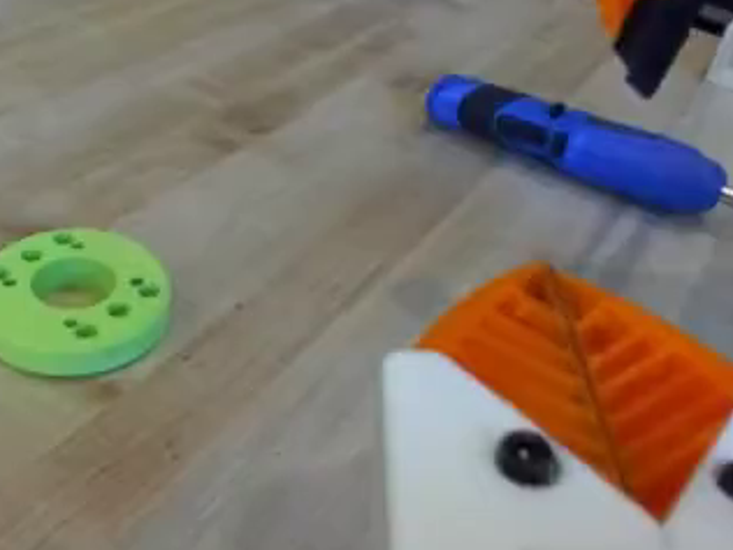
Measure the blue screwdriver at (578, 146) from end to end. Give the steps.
Real size: about 20.5 cm
Edges: (428, 96), (723, 195)
Size in the image = sqrt((723 - 428)^2 + (195 - 96)^2) = 311 px
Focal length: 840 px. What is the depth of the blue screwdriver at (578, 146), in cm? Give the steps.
Depth = focal length * real size / size in the image = 840 * 20.5 / 311 = 55.4 cm
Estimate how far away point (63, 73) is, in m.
0.593
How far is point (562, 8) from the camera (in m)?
0.856
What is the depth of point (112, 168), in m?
0.506
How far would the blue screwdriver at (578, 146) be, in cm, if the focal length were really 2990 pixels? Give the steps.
Depth = focal length * real size / size in the image = 2990 * 20.5 / 311 = 197.1 cm
